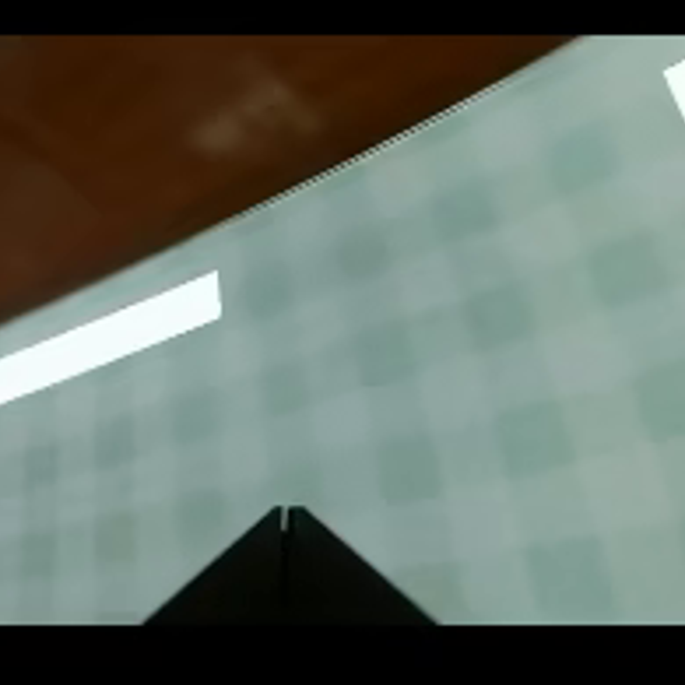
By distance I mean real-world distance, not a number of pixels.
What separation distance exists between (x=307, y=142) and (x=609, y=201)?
0.23 metres

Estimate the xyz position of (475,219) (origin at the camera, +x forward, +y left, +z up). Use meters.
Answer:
(0.533, -0.086, 0.079)

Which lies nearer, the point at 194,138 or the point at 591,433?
the point at 591,433

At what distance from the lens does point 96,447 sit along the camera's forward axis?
0.62m

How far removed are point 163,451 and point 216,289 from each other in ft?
0.43

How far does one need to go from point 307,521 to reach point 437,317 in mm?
352

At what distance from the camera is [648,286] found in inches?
18.27

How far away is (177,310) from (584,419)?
0.32 metres

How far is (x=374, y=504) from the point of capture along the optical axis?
49.4cm

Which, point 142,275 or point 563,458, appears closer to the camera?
point 563,458

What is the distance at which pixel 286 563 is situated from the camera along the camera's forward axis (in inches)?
6.67

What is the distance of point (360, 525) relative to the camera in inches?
19.41

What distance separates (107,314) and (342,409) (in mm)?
251

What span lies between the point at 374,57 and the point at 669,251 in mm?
244

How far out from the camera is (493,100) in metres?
0.55

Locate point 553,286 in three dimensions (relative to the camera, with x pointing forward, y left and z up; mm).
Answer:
(491, -124, 33)

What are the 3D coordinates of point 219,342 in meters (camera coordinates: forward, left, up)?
(0.601, 0.092, 0.000)

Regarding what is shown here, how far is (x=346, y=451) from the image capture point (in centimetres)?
51.7

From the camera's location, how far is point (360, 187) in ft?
1.93

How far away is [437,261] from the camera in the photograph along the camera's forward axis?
1.760 ft

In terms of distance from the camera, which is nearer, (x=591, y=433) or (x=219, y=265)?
(x=591, y=433)
